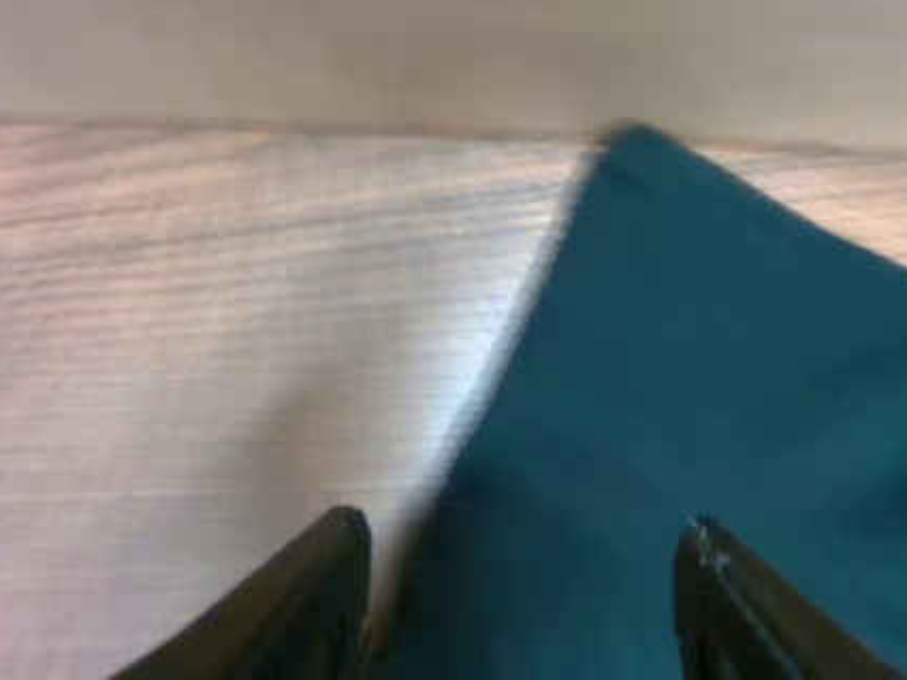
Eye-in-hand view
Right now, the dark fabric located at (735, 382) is 0.16 metres from the gripper tips.
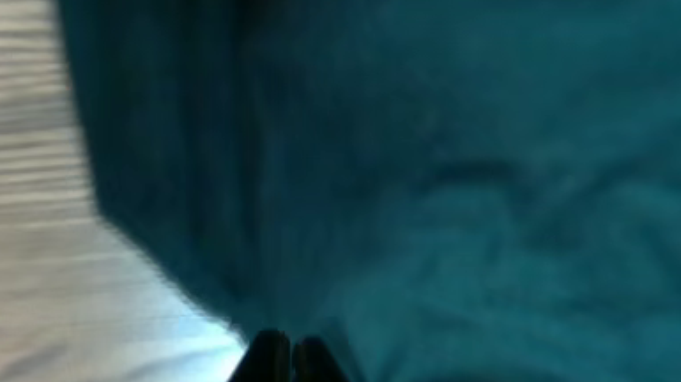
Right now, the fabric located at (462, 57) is 0.09 metres from the gripper tips.
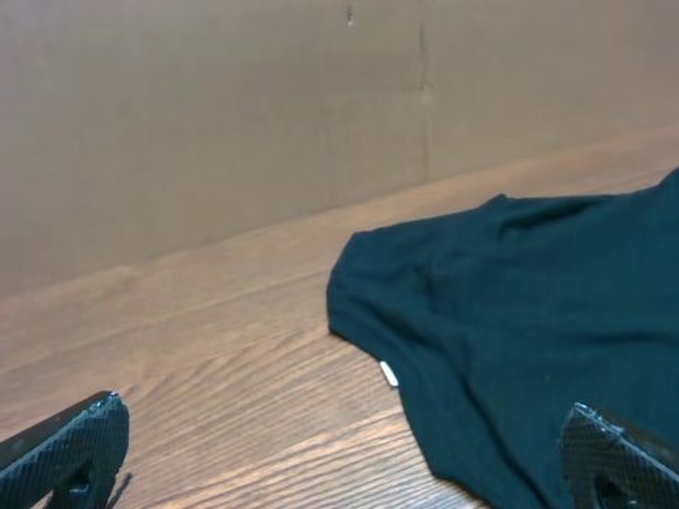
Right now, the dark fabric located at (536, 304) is 0.34 metres from the gripper tips.
